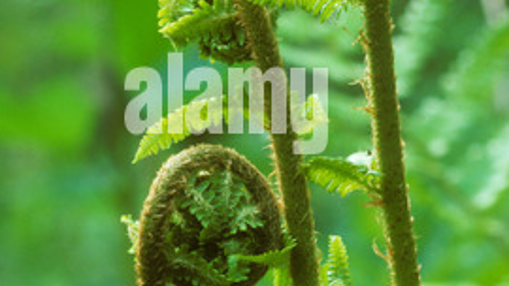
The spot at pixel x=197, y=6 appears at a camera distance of 45 centimetres.
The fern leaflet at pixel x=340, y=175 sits 44 centimetres from the camera.
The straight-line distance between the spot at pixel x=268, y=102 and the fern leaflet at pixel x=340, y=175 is 3 centimetres.
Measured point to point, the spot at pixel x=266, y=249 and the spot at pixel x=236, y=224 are 1 centimetre apart.
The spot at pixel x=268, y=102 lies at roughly 44 centimetres from the camera.
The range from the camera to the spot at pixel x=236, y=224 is 44 centimetres.
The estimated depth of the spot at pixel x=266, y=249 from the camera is 44 centimetres.
